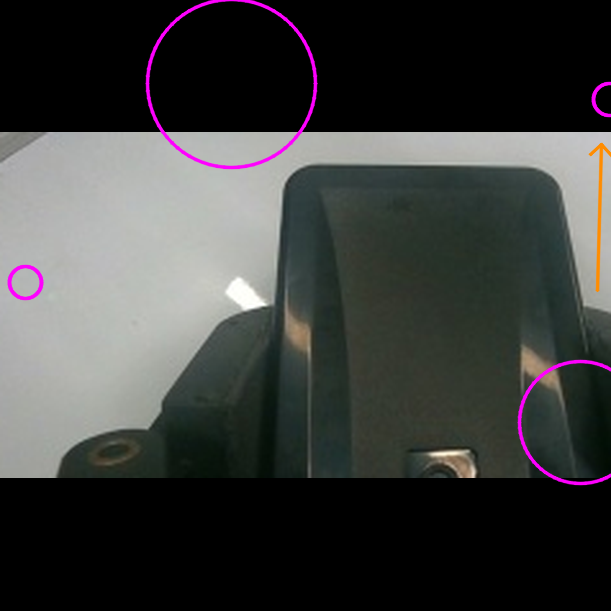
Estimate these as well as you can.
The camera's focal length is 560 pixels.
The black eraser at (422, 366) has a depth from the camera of 8.0 cm.
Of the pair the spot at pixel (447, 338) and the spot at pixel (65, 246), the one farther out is the spot at pixel (65, 246).
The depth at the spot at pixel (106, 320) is 12.9 cm.
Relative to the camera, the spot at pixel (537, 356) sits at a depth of 7.9 cm.
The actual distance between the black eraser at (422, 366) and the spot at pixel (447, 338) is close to 0.6 cm.
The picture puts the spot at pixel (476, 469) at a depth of 7.2 cm.
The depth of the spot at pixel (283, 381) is 8.3 cm.
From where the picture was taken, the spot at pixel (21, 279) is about 13.5 cm away.
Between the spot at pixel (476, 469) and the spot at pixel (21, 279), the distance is 11.0 cm.
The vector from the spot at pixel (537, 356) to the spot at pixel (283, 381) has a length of 3.8 cm.
